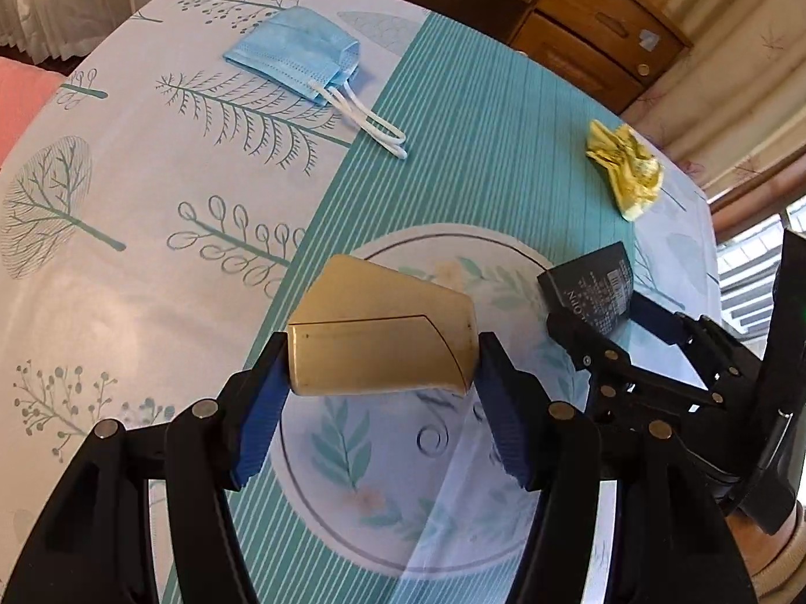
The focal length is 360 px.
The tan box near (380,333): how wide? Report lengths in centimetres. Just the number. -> 3.9
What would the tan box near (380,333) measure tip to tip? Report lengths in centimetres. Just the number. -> 5.8
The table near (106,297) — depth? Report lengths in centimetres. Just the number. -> 14.4
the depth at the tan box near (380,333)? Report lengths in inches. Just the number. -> 4.1
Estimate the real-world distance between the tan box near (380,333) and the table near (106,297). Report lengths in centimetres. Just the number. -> 14.6
